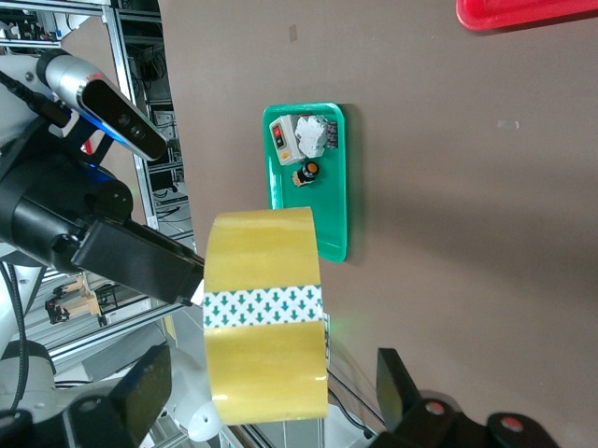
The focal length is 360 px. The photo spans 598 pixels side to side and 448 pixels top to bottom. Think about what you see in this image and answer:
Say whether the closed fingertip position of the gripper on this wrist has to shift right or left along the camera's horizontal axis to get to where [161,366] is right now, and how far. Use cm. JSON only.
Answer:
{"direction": "left", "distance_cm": 4.4}

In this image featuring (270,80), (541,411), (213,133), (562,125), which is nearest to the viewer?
(562,125)

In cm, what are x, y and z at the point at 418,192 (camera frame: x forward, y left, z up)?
(62.4, -20.2, 5.7)

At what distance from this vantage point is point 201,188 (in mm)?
1310

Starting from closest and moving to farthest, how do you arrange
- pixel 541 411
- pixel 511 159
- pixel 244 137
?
pixel 511 159 < pixel 541 411 < pixel 244 137

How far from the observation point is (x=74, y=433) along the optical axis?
9.6 cm

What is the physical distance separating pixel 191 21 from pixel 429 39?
80.7 cm

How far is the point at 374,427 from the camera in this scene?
0.888 meters

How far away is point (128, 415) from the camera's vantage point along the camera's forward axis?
11.5 centimetres

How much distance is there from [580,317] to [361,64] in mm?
519

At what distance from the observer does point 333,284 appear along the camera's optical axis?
866mm

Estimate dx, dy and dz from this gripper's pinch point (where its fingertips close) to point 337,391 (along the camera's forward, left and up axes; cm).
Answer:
(80.7, -10.9, -38.9)

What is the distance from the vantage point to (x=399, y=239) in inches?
26.79

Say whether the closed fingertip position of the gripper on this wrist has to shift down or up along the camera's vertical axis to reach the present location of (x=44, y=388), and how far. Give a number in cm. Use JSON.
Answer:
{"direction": "down", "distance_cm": 18.1}

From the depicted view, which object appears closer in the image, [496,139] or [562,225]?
[562,225]

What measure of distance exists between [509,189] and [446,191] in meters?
0.097

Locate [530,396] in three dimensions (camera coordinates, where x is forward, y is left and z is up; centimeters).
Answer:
(56.0, -35.8, -26.8)

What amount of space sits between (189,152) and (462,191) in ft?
3.350

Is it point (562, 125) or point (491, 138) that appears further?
point (491, 138)

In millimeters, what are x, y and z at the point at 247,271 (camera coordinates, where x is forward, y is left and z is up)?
(154, 23, -19)

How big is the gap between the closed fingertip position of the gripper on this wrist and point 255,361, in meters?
0.021

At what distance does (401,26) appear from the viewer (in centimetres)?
56.9

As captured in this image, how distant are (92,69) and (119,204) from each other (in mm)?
86

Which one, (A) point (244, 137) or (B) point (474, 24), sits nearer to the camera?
(B) point (474, 24)

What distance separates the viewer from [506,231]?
0.525 m

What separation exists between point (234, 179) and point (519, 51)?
814 millimetres

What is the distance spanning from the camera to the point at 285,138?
77.9 cm
